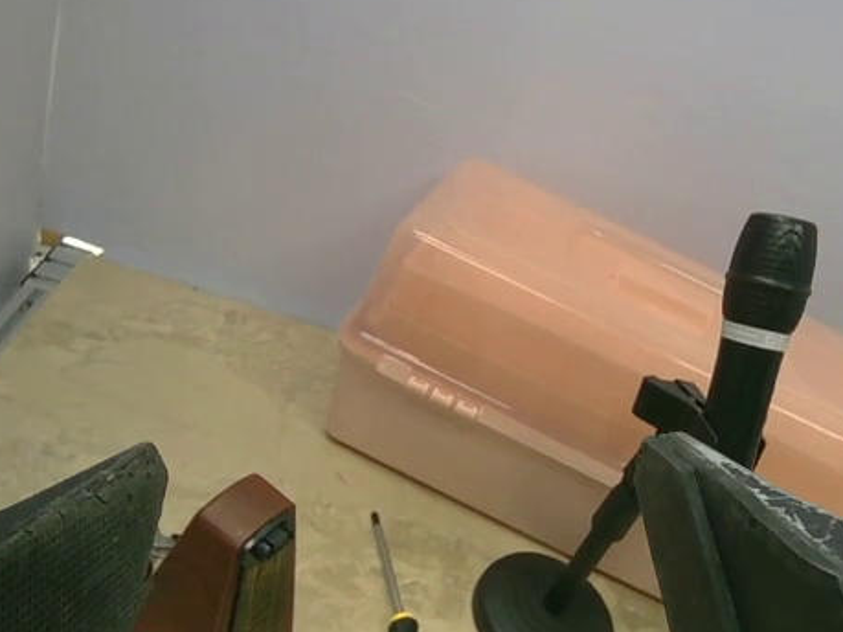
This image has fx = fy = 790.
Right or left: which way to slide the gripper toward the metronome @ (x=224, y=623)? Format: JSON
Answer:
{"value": "left"}
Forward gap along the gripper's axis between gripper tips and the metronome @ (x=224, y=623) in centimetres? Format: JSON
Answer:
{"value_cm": 4.7}
